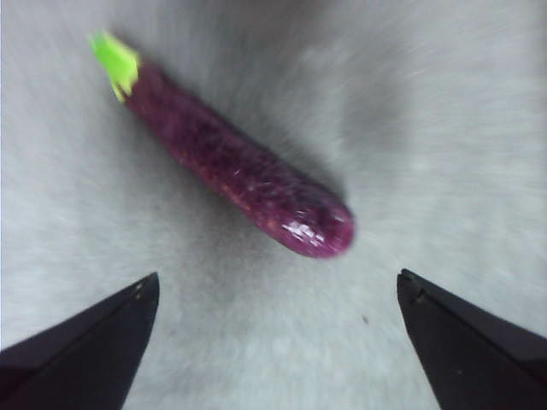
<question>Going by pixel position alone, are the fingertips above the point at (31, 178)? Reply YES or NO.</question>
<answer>NO</answer>
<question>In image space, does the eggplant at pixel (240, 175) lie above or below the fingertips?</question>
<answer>above</answer>
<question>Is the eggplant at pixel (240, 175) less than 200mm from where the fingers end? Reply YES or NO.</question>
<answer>YES</answer>
